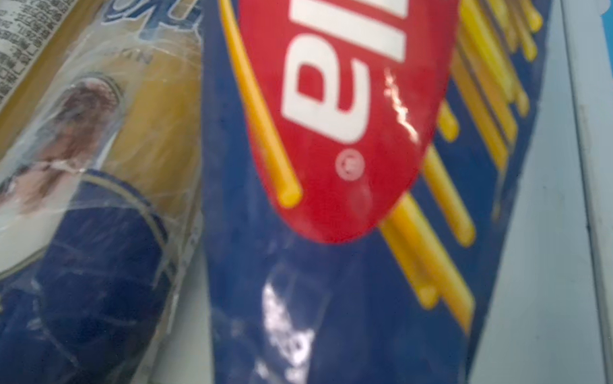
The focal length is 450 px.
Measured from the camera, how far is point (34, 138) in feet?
0.415

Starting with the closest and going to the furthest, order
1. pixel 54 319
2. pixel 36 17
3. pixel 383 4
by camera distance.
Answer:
pixel 383 4 < pixel 54 319 < pixel 36 17

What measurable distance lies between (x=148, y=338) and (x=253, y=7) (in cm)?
8.5

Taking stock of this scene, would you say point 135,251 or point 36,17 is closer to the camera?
point 135,251

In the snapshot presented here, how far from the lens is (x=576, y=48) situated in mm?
133

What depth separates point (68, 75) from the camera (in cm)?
13.7

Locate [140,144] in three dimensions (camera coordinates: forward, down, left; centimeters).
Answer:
(12.2, -1.3, 4.3)

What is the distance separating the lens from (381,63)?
0.058 m

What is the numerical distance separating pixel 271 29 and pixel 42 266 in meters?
0.081

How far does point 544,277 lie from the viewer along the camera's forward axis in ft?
0.433

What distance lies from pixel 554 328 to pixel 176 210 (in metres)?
0.105

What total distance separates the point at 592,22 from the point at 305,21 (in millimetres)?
124

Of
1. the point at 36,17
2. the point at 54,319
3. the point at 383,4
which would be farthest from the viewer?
the point at 36,17

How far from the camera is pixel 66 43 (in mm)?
170

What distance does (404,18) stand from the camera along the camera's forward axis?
0.188ft

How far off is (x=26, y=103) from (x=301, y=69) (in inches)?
5.57

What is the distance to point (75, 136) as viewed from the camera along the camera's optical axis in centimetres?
12.3

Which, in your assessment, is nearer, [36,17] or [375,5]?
[375,5]

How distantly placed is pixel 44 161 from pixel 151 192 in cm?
3.0

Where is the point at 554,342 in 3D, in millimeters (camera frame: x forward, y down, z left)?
(126, 37, -67)

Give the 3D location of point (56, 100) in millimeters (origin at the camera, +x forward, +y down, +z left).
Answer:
(132, -26, 71)

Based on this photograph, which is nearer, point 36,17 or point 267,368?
point 267,368

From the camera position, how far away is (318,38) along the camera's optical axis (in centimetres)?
5.8
